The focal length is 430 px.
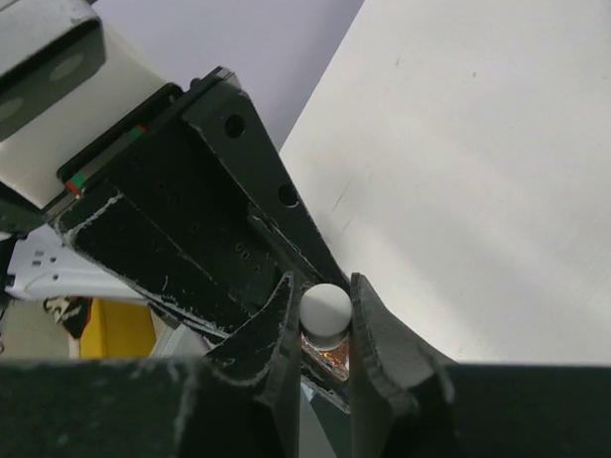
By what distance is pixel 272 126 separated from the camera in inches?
30.17

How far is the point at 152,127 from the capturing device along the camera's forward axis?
0.141 m

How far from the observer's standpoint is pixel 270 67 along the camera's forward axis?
2.334 feet

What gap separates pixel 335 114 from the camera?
64.0cm

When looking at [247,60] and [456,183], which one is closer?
[456,183]

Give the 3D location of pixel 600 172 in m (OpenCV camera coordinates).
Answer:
(0.237, -0.045, 0.326)

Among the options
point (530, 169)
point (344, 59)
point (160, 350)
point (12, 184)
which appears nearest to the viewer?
point (12, 184)

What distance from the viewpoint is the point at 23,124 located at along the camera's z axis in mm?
118

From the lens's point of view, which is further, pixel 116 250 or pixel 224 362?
pixel 116 250

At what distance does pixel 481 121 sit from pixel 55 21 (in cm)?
41.6

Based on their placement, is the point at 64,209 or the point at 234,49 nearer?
the point at 64,209

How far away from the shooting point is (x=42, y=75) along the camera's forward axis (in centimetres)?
10.1

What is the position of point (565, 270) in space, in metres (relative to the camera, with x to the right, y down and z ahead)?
(0.209, 0.033, 0.327)

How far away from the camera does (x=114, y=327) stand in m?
2.795

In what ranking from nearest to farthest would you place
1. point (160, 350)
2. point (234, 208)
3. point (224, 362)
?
point (224, 362), point (234, 208), point (160, 350)

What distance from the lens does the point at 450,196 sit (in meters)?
0.435

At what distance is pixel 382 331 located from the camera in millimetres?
91

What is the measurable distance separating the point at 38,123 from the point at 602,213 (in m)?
0.363

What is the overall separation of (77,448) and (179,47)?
70.1 cm

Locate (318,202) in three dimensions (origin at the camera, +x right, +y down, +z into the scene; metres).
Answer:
(0.020, -0.038, 0.613)

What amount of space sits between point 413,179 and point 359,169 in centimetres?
9.9

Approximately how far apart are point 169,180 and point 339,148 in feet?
1.584

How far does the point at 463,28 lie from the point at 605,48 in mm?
172
